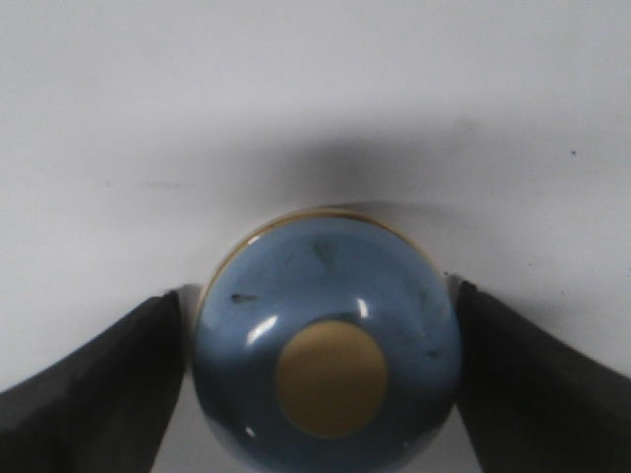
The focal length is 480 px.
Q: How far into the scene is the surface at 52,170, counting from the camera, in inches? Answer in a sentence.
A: From the viewpoint of this photo, the surface at 52,170 is 5.1in away.
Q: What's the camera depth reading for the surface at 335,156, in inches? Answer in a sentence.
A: The distance from the camera to the surface at 335,156 comes out to 5.1in.
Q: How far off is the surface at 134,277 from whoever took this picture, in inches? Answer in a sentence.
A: From the lens, the surface at 134,277 is about 5.1in away.
